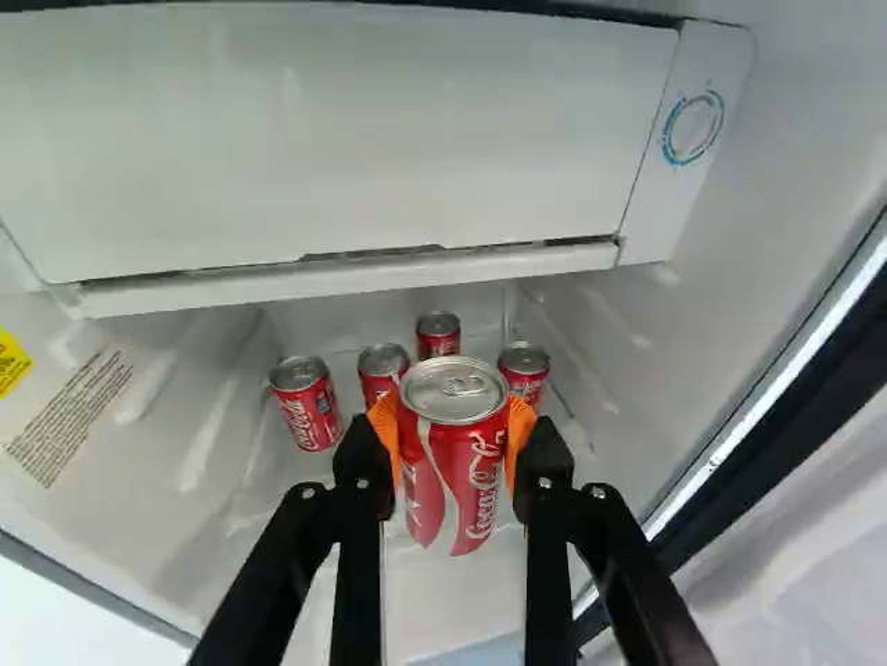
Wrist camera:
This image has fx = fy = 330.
Would you mind estimating how wide the can lid seen at column 448, row 389 is?
a) 0.026 metres
b) 0.051 metres
c) 0.018 metres
d) 0.036 metres

b

Camera-to-fridge seen at column 635, row 188 range?
a) 0.331 metres
b) 0.208 metres

b

